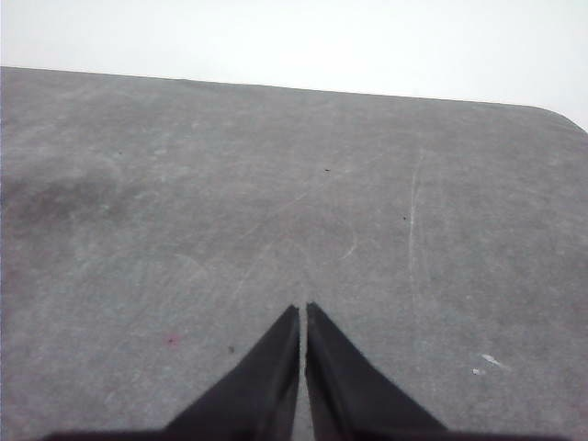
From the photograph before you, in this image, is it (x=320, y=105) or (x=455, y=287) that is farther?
(x=320, y=105)

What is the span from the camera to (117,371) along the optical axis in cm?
23.2

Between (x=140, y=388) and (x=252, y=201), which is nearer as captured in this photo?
(x=140, y=388)

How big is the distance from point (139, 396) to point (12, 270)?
0.149 metres

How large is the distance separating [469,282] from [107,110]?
0.494m

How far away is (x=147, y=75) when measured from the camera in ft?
2.277

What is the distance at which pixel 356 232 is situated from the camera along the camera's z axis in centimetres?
36.0

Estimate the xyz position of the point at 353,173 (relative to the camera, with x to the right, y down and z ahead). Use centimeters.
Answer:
(5.6, -5.1, 45.5)

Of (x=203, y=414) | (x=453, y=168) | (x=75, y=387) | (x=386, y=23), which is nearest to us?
(x=203, y=414)

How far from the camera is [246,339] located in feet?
0.842

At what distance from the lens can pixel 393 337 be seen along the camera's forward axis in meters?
0.265

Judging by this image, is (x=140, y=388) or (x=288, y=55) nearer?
(x=140, y=388)

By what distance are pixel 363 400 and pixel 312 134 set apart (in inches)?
19.15

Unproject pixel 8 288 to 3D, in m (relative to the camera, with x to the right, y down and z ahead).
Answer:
(-0.196, 0.046, 0.279)

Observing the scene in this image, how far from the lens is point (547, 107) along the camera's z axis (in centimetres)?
68.8

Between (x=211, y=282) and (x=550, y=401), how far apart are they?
22.1cm

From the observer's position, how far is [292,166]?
458 millimetres

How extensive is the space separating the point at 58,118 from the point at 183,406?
45.2 cm

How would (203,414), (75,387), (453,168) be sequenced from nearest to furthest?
(203,414) → (75,387) → (453,168)

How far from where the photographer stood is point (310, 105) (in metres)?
0.637

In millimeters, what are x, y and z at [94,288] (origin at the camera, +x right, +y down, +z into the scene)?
(-141, 47, 283)

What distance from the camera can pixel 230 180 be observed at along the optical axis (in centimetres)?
42.2

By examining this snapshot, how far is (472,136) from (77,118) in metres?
0.516
